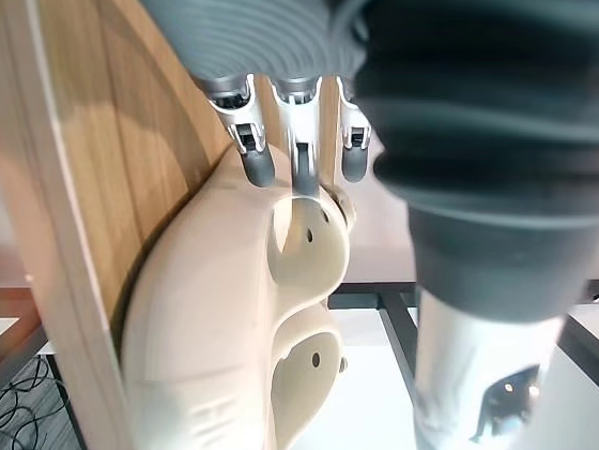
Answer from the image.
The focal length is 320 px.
[request] What depth would a depth sensor at the camera report for the spot at pixel (77, 100)?
A: 7 cm
B: 4 cm
[reply] A: 7 cm
[request] Can you tell me which is farther away, the spot at pixel (83, 428) or the spot at pixel (204, 12)?
A: the spot at pixel (83, 428)
B: the spot at pixel (204, 12)
[reply] A: the spot at pixel (83, 428)
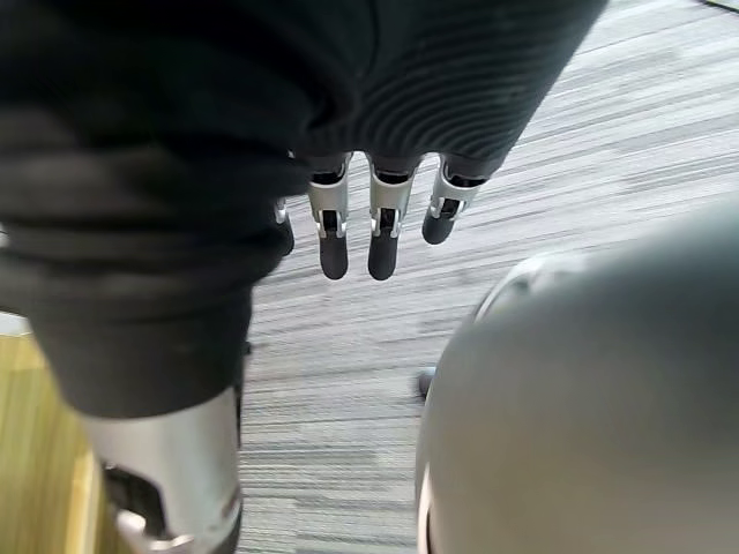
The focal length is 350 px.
[request] What depth would a depth sensor at the camera report for the spot at pixel (644, 356)?
A: 5 cm
B: 8 cm
[reply] B: 8 cm
[request] Can you tell me which is farther away, the spot at pixel (265, 300) or the spot at pixel (445, 322)?
A: the spot at pixel (265, 300)
B: the spot at pixel (445, 322)
[reply] A: the spot at pixel (265, 300)
